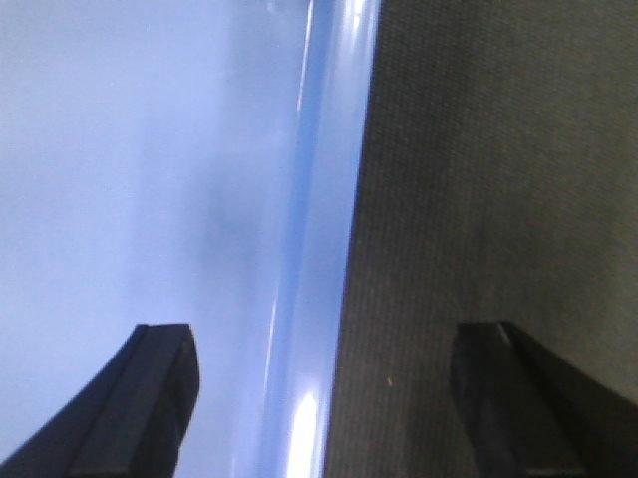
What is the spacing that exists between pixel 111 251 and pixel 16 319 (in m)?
0.047

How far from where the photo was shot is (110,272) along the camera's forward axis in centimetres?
19.1

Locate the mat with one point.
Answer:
[499, 150]

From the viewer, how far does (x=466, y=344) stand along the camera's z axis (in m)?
0.103

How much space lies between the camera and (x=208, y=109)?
0.593 ft

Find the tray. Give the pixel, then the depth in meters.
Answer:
(130,150), 0.182 meters

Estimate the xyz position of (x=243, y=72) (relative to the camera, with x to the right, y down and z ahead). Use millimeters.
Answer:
(-27, -55, 182)

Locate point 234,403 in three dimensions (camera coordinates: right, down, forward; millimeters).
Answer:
(-34, 74, 203)

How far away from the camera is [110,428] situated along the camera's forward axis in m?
0.076

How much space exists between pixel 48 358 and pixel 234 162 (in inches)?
4.19

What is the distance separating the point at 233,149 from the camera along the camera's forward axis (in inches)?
7.51

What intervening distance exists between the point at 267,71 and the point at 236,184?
0.148 ft

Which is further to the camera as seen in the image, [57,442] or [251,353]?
[251,353]

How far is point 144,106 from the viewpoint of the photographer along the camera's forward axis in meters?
0.180

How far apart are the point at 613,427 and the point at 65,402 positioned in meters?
0.212

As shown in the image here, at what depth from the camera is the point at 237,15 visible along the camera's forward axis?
0.178 meters

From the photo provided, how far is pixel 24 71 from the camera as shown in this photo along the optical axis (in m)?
0.185

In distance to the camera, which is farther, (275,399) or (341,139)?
(275,399)

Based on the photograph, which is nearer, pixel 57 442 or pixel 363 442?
pixel 57 442
